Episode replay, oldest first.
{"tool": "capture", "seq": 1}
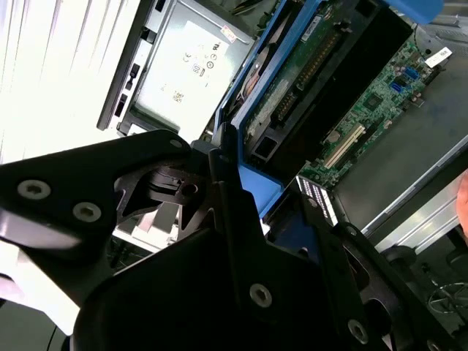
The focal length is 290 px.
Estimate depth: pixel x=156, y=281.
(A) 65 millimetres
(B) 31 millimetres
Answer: A
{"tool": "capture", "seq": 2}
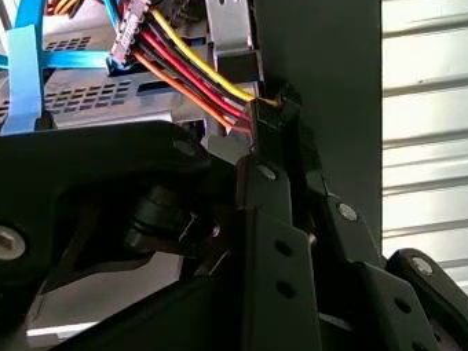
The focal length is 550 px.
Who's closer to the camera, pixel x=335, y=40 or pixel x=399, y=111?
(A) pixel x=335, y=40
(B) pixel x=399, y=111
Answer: A
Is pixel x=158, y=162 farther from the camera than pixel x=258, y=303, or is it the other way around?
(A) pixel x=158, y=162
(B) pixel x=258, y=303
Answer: A
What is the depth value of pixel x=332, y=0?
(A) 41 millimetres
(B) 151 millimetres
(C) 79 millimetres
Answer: B
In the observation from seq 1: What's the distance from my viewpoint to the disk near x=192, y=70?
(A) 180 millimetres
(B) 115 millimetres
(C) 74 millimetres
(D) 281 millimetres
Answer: D
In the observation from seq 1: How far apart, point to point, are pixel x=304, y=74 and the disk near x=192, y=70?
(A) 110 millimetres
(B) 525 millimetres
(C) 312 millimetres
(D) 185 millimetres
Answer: D
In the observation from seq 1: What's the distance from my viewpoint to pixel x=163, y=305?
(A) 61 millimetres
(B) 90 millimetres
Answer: A
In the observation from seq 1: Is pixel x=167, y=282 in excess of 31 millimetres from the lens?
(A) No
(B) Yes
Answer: B
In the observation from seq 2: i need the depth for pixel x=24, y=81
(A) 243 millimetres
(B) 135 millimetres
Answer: B
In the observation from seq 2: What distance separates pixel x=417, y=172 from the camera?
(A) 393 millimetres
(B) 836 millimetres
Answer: A
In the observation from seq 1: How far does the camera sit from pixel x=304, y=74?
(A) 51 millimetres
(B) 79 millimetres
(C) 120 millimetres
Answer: C
